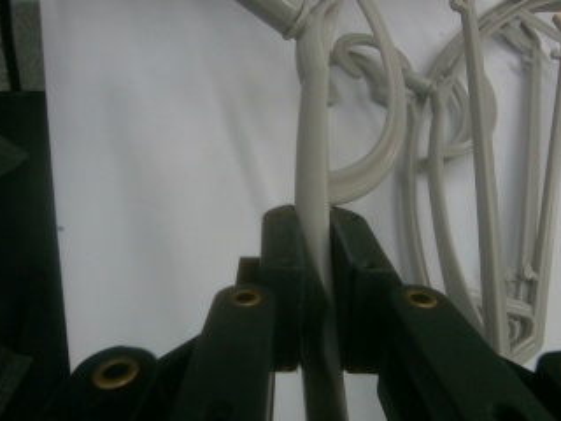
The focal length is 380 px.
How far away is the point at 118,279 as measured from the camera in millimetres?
206

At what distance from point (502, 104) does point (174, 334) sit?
324mm

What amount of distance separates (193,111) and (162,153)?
0.041 metres

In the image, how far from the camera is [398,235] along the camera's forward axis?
0.835 feet

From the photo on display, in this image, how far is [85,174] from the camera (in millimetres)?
228

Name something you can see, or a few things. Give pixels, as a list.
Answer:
- grey hanger [311,211]

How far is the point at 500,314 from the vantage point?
0.229 m

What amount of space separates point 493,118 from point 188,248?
0.270 meters

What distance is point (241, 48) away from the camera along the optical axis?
0.979 ft

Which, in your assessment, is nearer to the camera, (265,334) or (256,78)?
(265,334)

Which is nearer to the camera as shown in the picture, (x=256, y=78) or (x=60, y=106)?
(x=60, y=106)

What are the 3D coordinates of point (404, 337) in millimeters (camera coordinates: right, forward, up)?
(20, 63, -21)

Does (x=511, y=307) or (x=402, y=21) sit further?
(x=402, y=21)

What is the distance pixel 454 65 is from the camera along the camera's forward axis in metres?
0.327

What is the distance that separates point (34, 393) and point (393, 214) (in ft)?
0.871

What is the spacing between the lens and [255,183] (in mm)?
249

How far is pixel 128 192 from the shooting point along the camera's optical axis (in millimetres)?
228

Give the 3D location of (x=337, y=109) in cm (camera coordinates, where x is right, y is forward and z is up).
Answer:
(4.3, 29.2, 7.7)
